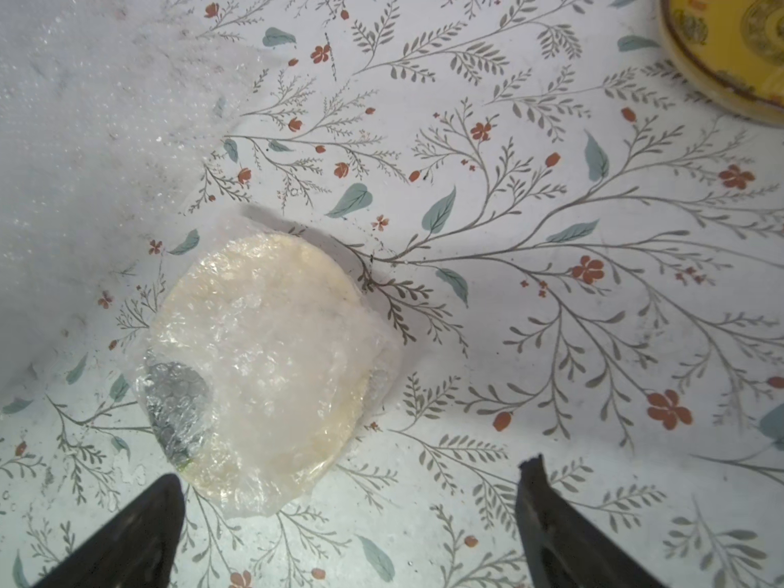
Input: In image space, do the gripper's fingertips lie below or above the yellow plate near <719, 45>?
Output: below
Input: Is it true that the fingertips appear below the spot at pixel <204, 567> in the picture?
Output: no
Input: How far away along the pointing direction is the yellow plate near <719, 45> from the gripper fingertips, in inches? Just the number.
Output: 6.8
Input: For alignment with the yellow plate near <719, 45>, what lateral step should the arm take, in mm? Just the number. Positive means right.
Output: 207
